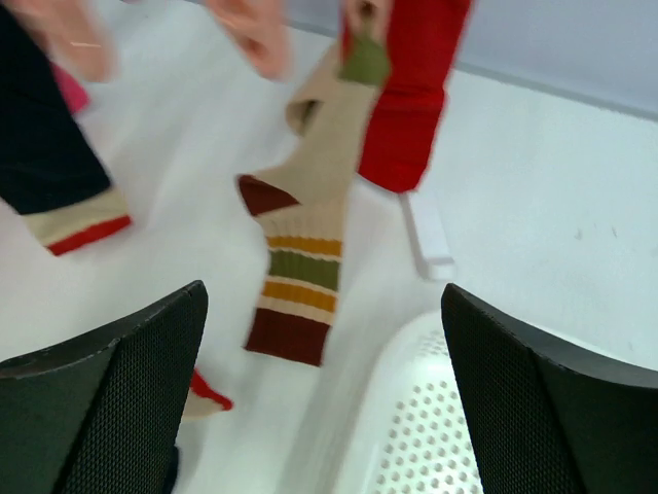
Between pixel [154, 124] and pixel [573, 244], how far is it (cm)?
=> about 48.4 centimetres
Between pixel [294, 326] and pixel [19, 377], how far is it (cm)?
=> about 30.8 centimetres
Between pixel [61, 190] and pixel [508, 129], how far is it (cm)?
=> about 47.9 centimetres
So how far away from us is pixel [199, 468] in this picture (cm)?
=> about 32.0 centimetres
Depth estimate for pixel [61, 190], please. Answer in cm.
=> about 32.8 centimetres
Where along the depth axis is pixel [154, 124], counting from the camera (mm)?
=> about 462 millimetres
